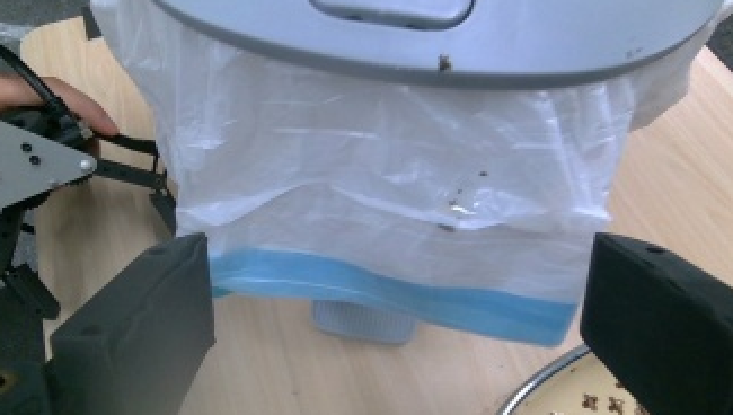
Operator: what is distance of the spot at pixel [693, 361] to the camera
Robot: 0.073 m
Operator: the spot at pixel [391, 274] further than 0.4 m from cam
(yes/no)
Robot: no
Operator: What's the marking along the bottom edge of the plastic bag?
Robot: There's a solid blue band running along it.
Operator: Would you say the bin at [384, 152] lies more than 0.3 m from where the camera is? (yes/no)
Robot: no
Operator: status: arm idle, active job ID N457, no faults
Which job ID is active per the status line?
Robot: The active job ID is N457.
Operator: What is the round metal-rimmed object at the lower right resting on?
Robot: It's on the light wooden table.
Operator: How far would I have to move to get from the spot at pixel [314, 413] to the spot at pixel [560, 395] in a straight line?
Robot: 0.157 m
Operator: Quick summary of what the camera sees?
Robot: Two black gripper jaws face a grey-rimmed bin lined with a translucent white bag on a wooden table, with a hand and another robot gripper at left and part of a round metal-rimmed object at lower right.
